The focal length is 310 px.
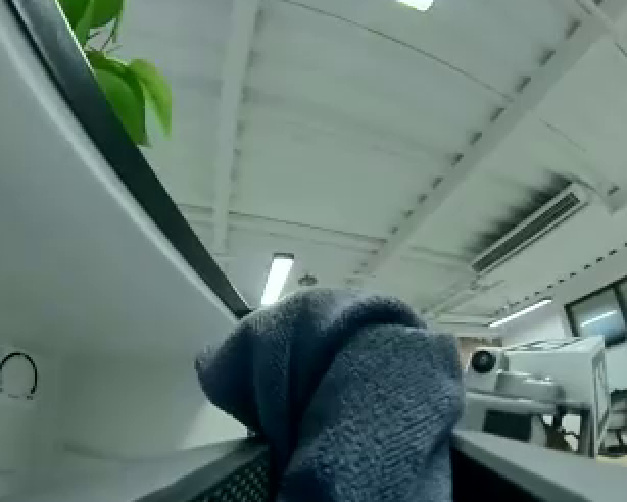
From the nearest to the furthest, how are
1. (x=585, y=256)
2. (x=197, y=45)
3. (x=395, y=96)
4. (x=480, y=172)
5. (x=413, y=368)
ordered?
1. (x=413, y=368)
2. (x=197, y=45)
3. (x=395, y=96)
4. (x=480, y=172)
5. (x=585, y=256)

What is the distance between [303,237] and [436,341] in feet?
10.278

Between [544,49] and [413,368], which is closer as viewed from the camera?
[413,368]

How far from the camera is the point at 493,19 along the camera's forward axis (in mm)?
1345

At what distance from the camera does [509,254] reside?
275.4 cm

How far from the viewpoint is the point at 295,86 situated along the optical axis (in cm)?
182.8

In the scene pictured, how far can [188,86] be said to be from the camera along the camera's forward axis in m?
1.806

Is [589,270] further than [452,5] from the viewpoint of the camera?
Yes

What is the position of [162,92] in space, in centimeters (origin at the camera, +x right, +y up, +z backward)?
(-13.4, 14.0, -25.0)

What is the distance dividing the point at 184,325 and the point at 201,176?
247.3cm

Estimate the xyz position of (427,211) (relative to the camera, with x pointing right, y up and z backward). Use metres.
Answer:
(1.000, 0.363, -2.607)

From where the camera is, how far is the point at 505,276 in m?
3.515

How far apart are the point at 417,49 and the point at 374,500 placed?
2029 millimetres

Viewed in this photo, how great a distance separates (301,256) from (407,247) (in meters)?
1.185

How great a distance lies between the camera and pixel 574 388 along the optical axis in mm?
126

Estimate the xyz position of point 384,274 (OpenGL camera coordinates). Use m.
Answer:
(0.872, -0.284, -3.696)

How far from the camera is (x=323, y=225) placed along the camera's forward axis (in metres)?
3.039

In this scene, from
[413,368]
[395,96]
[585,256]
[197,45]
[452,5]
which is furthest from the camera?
[585,256]

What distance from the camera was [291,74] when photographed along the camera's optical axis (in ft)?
5.768

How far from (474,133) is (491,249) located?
1.431m

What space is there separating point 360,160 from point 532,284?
3.298 m

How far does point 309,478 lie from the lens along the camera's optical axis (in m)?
0.073

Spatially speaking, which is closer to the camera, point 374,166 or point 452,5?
point 452,5
